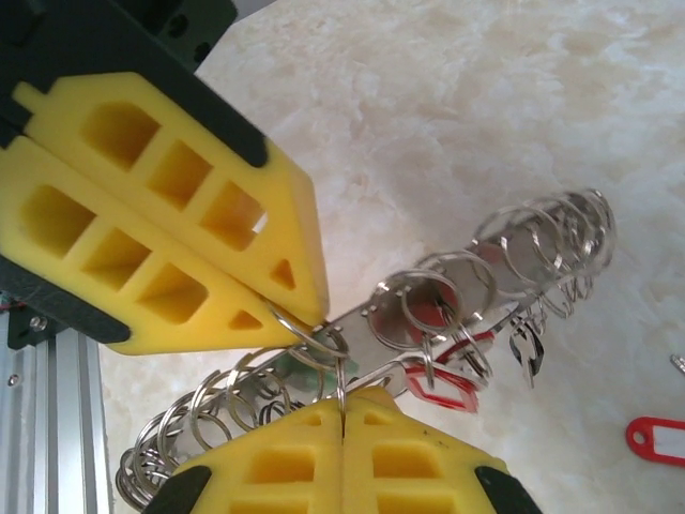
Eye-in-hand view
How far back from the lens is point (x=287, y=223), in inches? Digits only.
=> 3.2
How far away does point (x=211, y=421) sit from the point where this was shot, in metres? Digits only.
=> 0.100
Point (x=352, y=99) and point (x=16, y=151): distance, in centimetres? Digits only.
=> 39.1
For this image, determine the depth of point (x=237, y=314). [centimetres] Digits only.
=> 8.4
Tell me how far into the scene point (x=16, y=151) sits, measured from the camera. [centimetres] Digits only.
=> 6.8
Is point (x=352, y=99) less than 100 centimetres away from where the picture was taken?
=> Yes.
